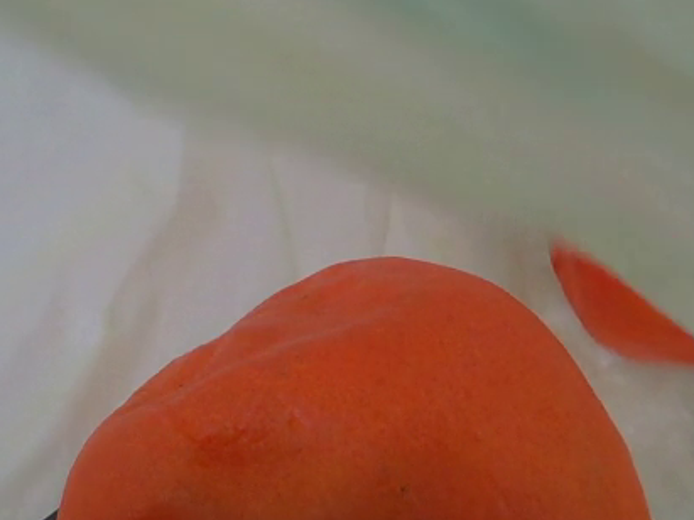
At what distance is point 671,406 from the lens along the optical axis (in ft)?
0.776

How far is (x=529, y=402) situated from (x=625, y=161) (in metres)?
0.213

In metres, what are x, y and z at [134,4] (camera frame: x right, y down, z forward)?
(-0.117, -0.140, 0.368)

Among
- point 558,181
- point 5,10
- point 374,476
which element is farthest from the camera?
point 5,10

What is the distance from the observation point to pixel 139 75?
1.157 ft

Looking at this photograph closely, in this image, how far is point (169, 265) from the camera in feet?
1.032

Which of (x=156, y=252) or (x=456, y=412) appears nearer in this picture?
(x=456, y=412)

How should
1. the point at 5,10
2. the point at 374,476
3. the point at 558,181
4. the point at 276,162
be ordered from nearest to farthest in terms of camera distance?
the point at 374,476 → the point at 558,181 → the point at 276,162 → the point at 5,10

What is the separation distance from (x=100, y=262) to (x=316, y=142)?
0.401 feet

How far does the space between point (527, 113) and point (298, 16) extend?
12.7 centimetres

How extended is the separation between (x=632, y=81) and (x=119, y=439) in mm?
258

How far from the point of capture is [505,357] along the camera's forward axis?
0.082m

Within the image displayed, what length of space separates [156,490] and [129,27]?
34.2cm

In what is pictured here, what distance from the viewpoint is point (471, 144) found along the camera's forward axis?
28.7 centimetres

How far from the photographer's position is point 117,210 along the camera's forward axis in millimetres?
332

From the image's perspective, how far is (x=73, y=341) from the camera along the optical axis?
319mm

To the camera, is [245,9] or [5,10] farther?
[5,10]

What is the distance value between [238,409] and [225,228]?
24.1 centimetres

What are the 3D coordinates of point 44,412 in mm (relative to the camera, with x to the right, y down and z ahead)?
(-144, 73, 312)

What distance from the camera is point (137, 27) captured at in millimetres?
362

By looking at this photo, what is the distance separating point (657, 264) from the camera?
25.0 centimetres

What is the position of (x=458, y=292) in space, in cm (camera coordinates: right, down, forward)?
(1.5, 0.4, 8.9)
